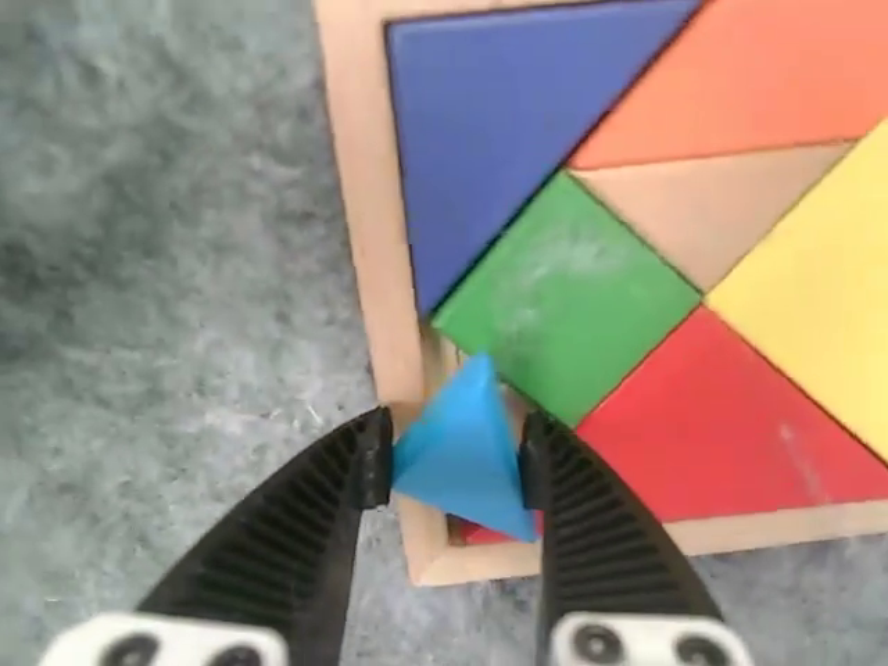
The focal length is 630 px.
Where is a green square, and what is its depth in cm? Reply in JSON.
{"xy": [569, 297], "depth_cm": 11.8}
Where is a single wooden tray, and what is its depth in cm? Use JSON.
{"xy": [364, 208], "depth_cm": 11.2}
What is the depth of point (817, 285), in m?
0.118
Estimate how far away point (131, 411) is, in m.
0.129
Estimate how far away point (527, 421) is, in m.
0.121
